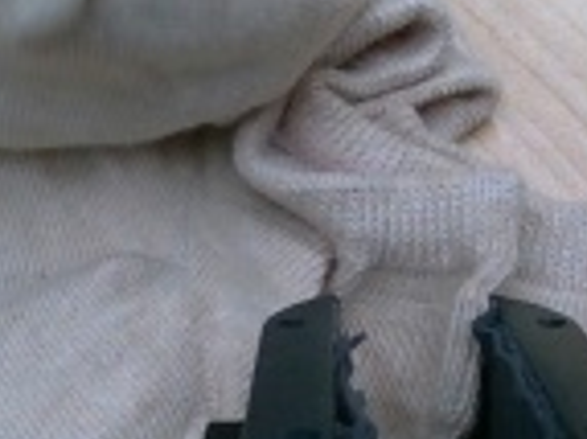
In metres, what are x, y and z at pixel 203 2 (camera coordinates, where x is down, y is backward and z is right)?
(-0.023, -0.098, -0.009)

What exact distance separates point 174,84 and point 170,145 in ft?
0.048

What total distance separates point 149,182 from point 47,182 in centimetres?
1.3

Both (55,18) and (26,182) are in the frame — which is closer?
(55,18)

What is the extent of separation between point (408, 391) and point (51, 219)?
0.162 ft

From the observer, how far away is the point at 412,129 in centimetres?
11.3

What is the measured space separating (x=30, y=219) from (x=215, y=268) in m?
0.025

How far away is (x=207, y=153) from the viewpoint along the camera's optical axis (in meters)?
0.115

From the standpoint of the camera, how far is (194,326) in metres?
0.102

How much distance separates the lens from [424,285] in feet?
0.326

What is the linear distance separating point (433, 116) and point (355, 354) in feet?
0.126

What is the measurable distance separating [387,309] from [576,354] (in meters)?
0.025

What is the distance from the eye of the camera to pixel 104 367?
99 mm

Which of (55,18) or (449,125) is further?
(449,125)

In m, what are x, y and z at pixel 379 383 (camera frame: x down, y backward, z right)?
(0.018, -0.096, 0.009)

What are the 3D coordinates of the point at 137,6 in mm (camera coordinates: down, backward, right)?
(-22, -96, -16)

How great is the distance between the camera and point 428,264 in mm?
99

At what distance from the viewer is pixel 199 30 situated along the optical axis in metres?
0.099

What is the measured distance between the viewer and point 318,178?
4.03 inches

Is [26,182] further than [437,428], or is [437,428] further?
[26,182]

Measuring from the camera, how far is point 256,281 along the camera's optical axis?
0.105m
